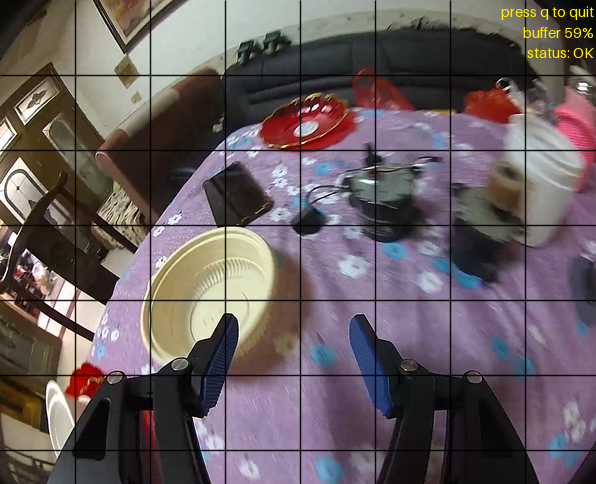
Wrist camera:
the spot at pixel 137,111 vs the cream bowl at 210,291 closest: cream bowl at 210,291
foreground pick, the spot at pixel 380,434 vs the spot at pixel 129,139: spot at pixel 380,434
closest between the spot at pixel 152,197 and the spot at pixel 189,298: spot at pixel 189,298
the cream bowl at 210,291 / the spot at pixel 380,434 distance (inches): 9
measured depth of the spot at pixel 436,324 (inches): 6
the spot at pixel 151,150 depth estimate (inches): 41
